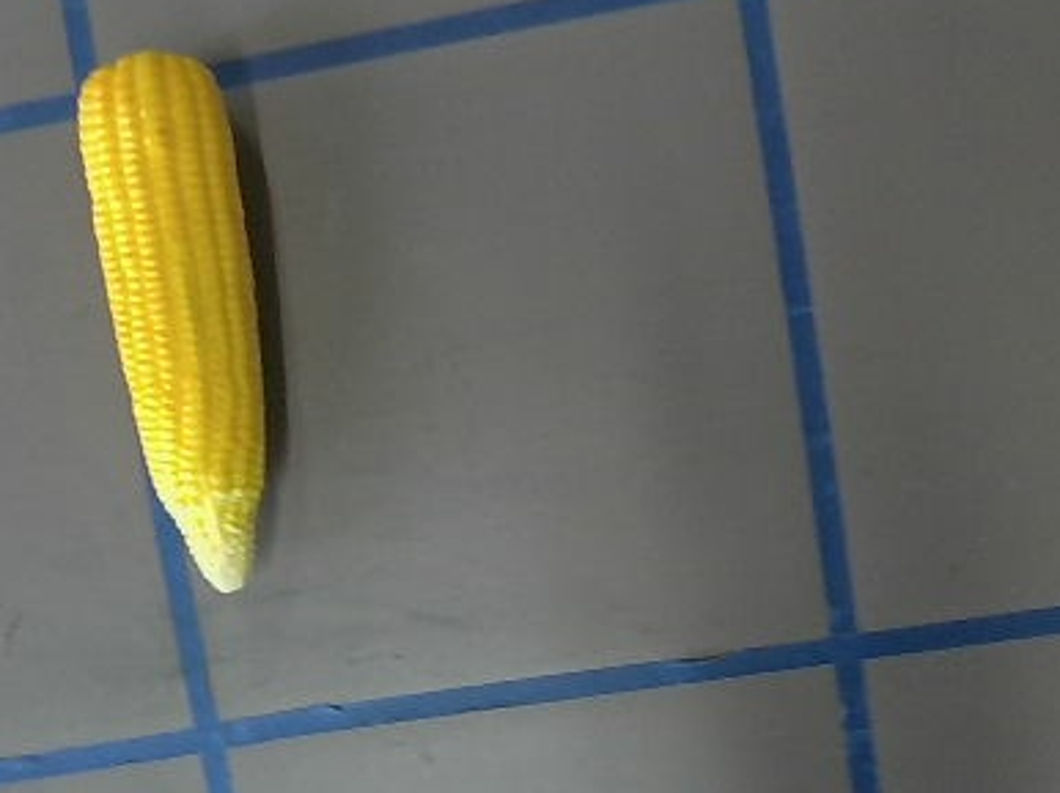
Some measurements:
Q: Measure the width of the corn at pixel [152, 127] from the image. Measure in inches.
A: 1.9
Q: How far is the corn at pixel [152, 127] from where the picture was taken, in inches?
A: 16.7
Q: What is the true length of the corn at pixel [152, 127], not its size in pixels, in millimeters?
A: 187
